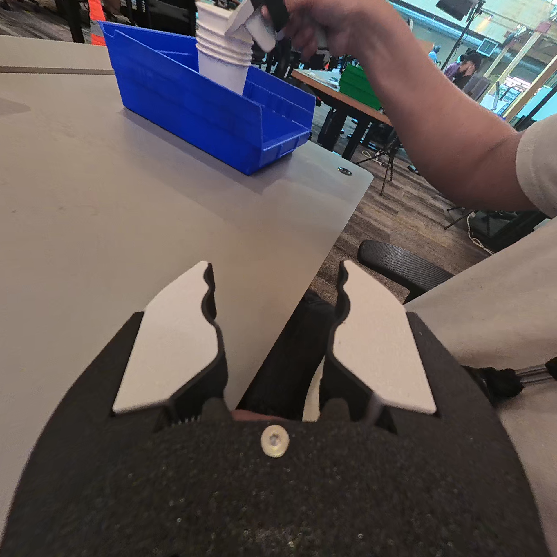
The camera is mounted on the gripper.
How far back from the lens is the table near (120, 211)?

Approximately 25.2cm

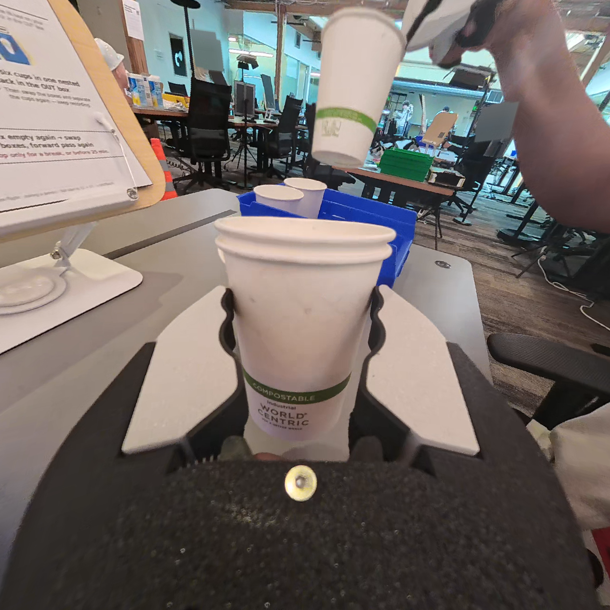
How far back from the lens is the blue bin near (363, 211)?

Approximately 54.9cm

